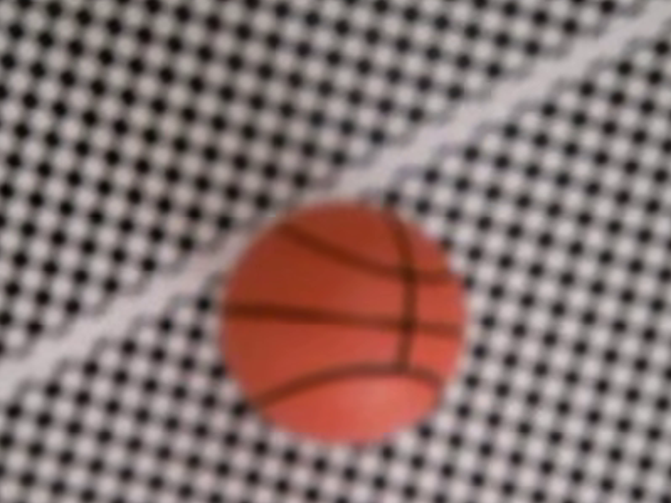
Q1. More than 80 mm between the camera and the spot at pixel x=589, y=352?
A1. Yes

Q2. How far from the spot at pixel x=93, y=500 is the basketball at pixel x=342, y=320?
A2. 113 mm

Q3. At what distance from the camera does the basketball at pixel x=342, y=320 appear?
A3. 112 mm

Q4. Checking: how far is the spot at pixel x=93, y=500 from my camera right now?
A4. 168 mm

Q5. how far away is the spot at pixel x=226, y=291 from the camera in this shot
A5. 126 mm

